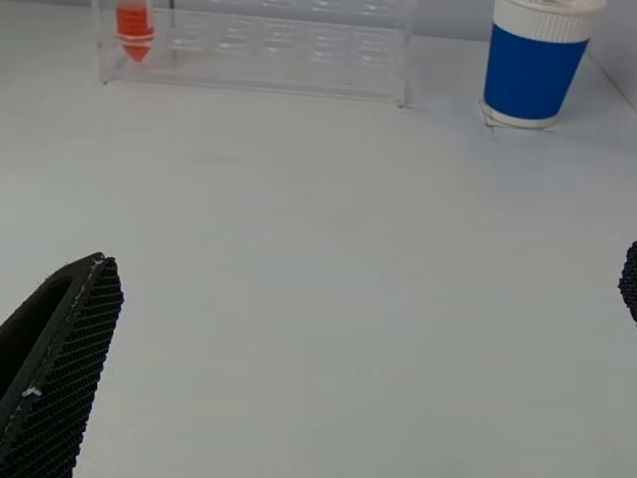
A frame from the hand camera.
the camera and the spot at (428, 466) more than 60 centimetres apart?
No
